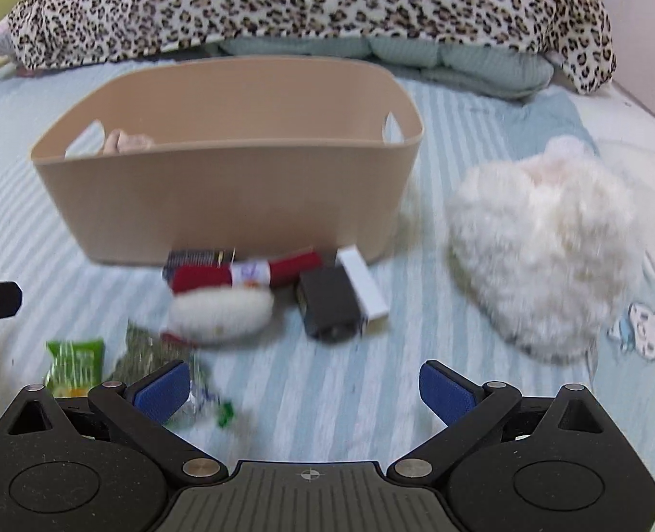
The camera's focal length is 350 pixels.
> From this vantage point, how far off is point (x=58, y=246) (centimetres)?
27.4cm.
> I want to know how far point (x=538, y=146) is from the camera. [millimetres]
493mm.
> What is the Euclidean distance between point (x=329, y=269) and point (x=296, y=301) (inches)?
1.6in.
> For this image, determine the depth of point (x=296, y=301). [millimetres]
262mm.
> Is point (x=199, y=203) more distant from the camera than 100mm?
Yes.
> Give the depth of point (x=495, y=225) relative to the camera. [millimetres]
223mm.
